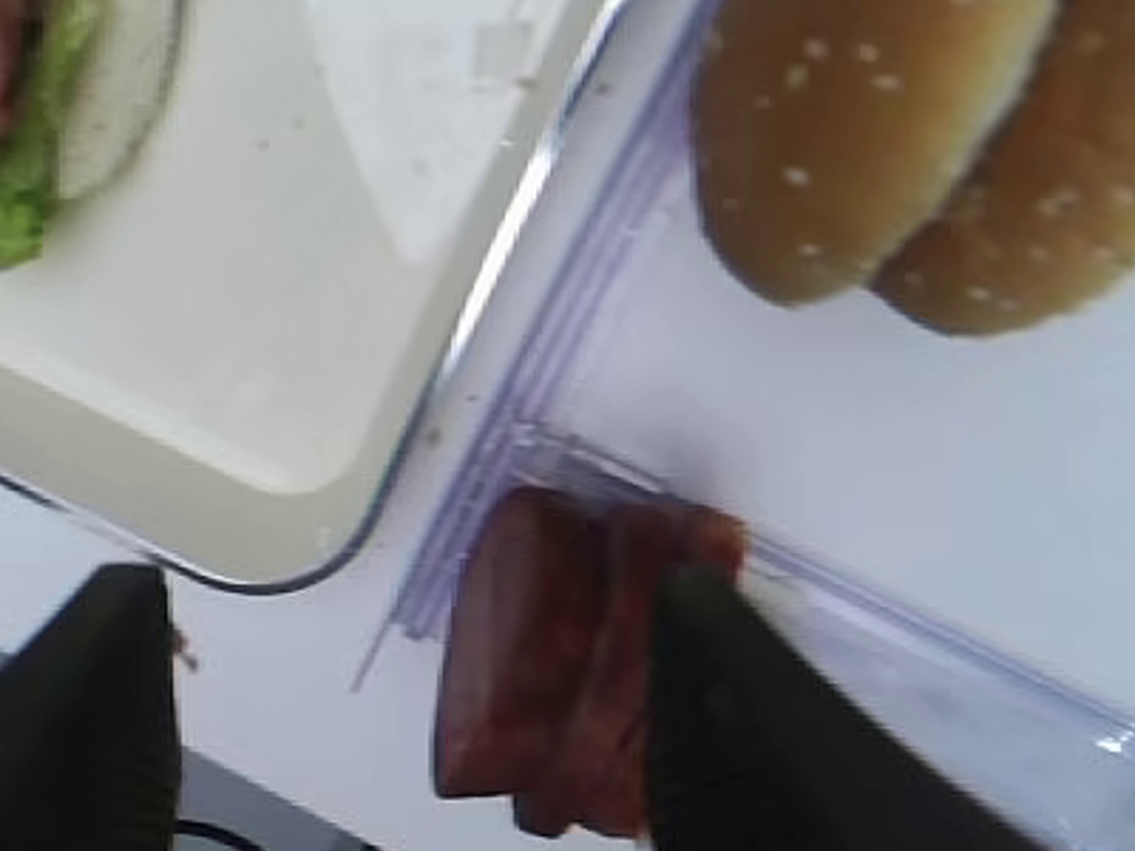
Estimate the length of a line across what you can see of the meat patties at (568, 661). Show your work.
Physical size ≈ 6.0 cm
Edge pixels: (514, 813), (626, 500)
Size in pixels = √((626 - 514)² + (813 - 500)²) = 332 px
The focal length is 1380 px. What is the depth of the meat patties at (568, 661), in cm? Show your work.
Distance = focal length × physical size / size in pixels = 1380 × 6.0 / 332 = 24.9 cm
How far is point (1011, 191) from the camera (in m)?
0.176
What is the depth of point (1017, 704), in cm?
27.7
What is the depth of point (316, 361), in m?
0.288
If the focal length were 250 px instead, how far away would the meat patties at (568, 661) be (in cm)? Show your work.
Distance = focal length × physical size / size in pixels = 250 × 6.0 / 332 = 4.5 cm
